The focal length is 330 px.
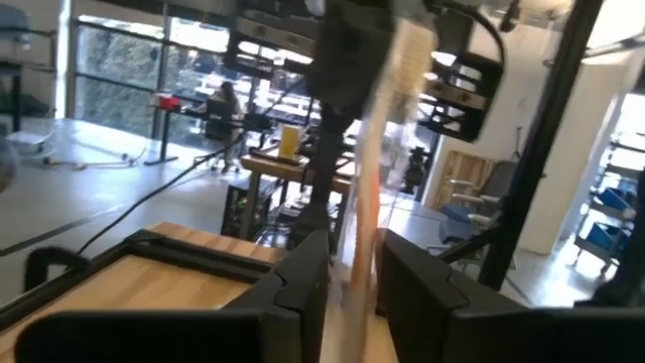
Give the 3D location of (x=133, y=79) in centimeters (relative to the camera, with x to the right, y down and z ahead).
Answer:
(-265.2, -146.3, 448.9)

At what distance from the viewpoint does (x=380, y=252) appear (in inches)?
3.82

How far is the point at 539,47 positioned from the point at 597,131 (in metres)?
1.109

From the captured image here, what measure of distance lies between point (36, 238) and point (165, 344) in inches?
110.15

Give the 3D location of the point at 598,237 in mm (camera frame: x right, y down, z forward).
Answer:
(3015, 582, 3550)

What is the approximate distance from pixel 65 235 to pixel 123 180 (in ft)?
4.297

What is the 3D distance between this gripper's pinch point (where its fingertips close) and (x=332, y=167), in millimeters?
513

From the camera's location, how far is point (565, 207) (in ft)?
11.910

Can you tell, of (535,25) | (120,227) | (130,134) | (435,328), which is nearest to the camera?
(435,328)

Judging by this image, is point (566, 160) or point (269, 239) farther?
point (566, 160)

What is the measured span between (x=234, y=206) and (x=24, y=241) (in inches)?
51.12

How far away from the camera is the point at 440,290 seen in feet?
0.211

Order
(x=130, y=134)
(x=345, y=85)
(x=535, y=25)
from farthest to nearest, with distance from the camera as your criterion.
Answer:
(x=130, y=134) → (x=535, y=25) → (x=345, y=85)

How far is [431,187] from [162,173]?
3352 millimetres

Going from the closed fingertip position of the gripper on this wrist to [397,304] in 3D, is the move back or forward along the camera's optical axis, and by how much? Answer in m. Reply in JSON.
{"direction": "back", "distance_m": 0.027}

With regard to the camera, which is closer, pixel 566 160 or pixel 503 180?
pixel 503 180

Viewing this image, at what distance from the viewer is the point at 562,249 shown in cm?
389.5

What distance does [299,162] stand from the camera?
6.425ft

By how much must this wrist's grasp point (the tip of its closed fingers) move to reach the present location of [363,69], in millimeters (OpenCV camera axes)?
(11, -81, 64)

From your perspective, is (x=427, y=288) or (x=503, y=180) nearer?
(x=427, y=288)

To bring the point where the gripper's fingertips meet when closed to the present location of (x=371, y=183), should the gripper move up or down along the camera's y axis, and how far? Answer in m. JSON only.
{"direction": "up", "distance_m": 0.020}

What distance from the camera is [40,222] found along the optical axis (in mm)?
2300

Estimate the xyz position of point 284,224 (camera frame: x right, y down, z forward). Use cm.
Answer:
(-32.1, 32.0, 263.2)

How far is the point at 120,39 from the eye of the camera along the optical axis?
172.67 inches

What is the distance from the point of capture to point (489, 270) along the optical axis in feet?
2.024

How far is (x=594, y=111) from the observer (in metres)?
3.467

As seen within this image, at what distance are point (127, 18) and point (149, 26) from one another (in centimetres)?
31.7
